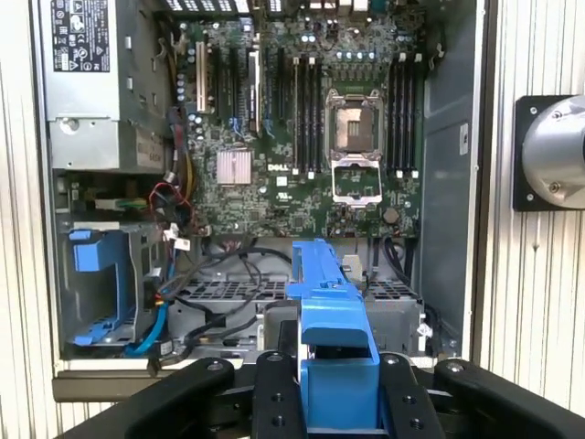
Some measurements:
Query: If some code reports x(the small silver chip at (x=234, y=164)) < x(the glossy blue plastic bracket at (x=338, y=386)) for this photo, which way across the image, left or right, does its x-axis run?
Result: right
Query: A gripper starting at the camera moves straight at a fixed speed. Which of the glossy blue plastic bracket or the small silver chip at (x=234, y=164) takes more time to reach?
Result: the small silver chip
Query: Suppose the glossy blue plastic bracket is pushed on its right side, camera view. Does it slide toward the small silver chip at (x=234, y=164)?
Result: yes
